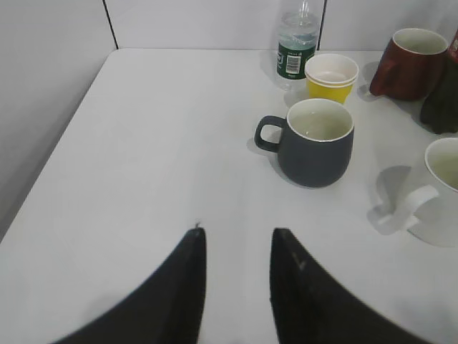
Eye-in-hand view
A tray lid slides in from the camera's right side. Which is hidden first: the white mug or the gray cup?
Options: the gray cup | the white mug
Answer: the white mug
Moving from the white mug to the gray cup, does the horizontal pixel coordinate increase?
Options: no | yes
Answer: no
